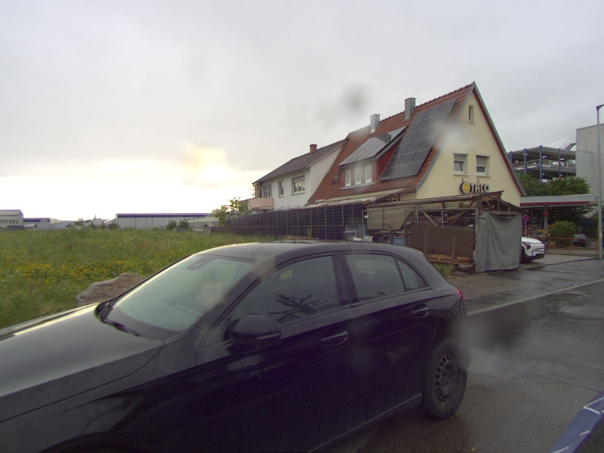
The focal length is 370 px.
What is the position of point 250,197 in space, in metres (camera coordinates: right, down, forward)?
(-5.32, -2.94, 39.06)

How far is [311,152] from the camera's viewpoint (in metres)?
37.0

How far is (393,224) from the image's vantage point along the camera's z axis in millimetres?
16185

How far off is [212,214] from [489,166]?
96.8 ft

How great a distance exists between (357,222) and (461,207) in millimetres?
6011

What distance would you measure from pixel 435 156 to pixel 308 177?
40.4 feet

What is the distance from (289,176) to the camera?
1312 inches

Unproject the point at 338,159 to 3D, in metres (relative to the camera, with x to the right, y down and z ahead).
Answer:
(2.95, -5.25, 30.45)

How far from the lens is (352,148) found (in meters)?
29.5

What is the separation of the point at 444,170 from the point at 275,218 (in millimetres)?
12309

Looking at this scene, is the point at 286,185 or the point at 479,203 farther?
the point at 286,185

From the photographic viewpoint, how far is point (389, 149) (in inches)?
925

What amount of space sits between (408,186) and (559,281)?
871 cm

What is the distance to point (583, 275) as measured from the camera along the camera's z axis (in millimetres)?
12889

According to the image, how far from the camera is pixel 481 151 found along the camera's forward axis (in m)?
21.4

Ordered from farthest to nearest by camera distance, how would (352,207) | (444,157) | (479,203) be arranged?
(444,157), (352,207), (479,203)

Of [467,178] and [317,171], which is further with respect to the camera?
[317,171]

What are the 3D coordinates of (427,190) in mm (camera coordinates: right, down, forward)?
(6535, -1805, 19605)

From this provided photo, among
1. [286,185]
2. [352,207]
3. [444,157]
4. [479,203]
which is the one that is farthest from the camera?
[286,185]

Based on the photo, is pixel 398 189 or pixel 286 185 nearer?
pixel 398 189

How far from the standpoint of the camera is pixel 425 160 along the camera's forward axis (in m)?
20.0

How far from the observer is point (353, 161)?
83.6ft

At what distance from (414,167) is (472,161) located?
3550mm
